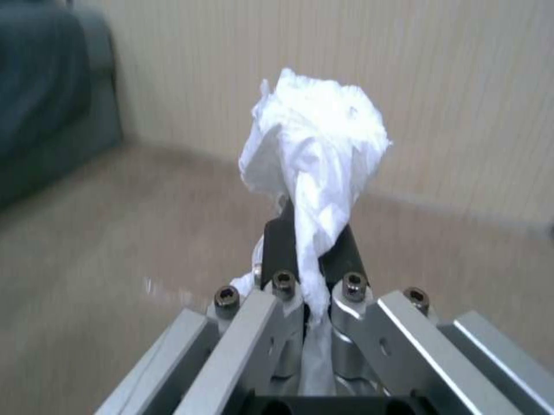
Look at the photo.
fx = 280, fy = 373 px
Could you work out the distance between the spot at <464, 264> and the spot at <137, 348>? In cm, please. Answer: 64.0 cm.
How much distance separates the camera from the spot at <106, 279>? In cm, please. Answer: 52.2 cm.
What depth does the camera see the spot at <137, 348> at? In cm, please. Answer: 42.5 cm.
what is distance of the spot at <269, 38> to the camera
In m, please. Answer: 0.690 m.
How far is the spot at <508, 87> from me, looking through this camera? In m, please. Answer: 0.598 m.
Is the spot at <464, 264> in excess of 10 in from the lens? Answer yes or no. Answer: Yes.
